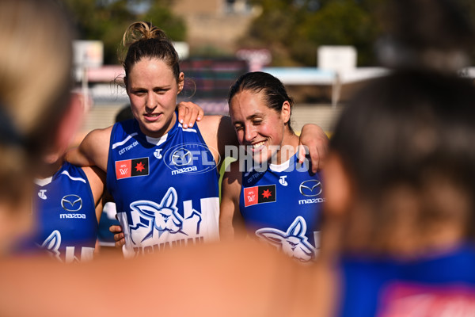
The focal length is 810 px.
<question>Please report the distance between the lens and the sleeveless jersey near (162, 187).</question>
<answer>About 207.2 cm.</answer>
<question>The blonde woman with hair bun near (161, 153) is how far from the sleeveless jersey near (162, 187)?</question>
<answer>About 9.4 cm.</answer>
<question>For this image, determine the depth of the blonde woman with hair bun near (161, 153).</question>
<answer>About 210.7 cm.</answer>
